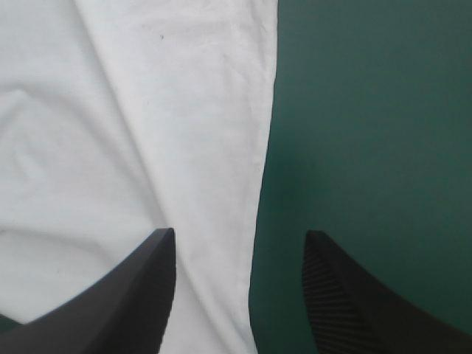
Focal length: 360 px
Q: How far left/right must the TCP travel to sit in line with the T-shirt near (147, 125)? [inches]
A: left 2.6 in
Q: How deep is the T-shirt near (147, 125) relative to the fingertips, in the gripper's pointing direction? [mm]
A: ~152 mm
